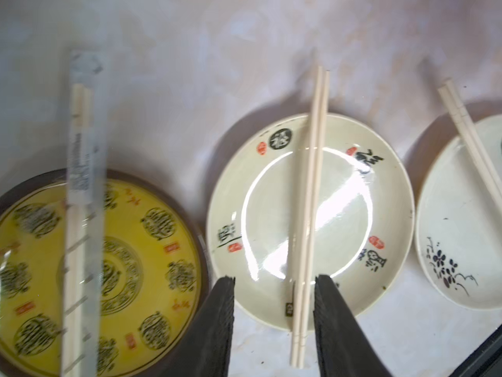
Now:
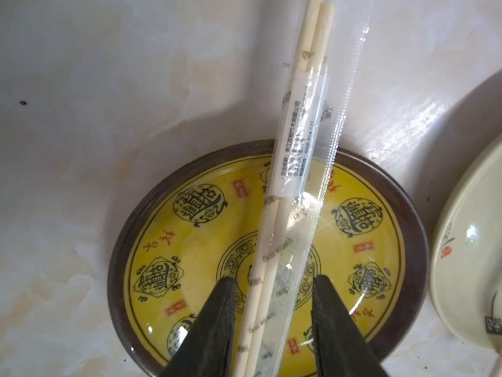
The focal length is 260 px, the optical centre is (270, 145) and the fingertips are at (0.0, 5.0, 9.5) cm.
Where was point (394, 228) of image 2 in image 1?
[184, 229]
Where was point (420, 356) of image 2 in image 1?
[254, 351]
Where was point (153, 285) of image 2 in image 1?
[3, 287]
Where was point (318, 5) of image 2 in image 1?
[78, 89]
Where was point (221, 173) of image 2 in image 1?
[48, 194]
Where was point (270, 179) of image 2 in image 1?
[68, 195]
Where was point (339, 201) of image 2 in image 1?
[144, 212]
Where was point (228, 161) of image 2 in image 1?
[50, 184]
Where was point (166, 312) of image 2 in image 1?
[16, 311]
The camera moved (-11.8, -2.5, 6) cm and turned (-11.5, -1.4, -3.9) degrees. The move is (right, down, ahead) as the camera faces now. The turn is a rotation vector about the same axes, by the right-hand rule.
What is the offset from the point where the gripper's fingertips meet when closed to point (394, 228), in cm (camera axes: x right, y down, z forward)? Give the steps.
In image 1: (184, 229)
Lens distortion: small
Corrected for the turn = (184, 229) rotated by (11.5, 1.4, 3.9) degrees = (191, 168)
Shift in x = 191 - 394 = -203 px
Pixels from centre = 191 - 270 = -79 px
Depth = (focal length * move right - pixels from centre * move ahead) / shift = (260 * (-11.8) - (-79) * 6) / (-203) = (-3068 - (-474)) / (-203) = -2594 / (-203) = 12.8 cm
Right of the camera ≈ 6.1 cm
Down from the camera ≈ 3.8 cm
Offset = (right, down, depth) - fingertips = (6.1, 3.8, 12.8) - (0.0, 5.0, 9.5) = (6.1, -1.2, 3.3) cm
Is that point where the fingertips would close? no
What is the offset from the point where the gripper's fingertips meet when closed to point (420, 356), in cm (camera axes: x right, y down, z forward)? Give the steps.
In image 1: (254, 351)
Lens distortion: small
Corrected for the turn = (254, 351) rotated by (11.5, 1.4, 3.9) degrees = (251, 276)
Shift in x = 251 - 420 = -169 px
Pixels from centre = 251 - 270 = -19 px
Depth = (focal length * move right - pixels from centre * move ahead) / shift = (260 * (-11.8) - (-19) * 6) / (-169) = (-3068 - (-114)) / (-169) = -2954 / (-169) = 17.5 cm
Right of the camera ≈ 10.1 cm
Down from the camera ≈ 13.3 cm
Offset = (right, down, depth) - fingertips = (10.1, 13.3, 17.5) - (0.0, 5.0, 9.5) = (10.1, 8.3, 8.0) cm
Is that point where the fingertips would close? no
